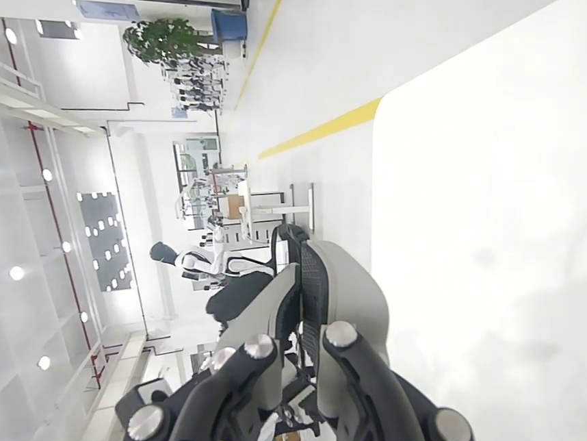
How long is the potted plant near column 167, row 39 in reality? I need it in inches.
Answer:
44.5
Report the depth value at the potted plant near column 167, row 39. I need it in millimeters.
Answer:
4559
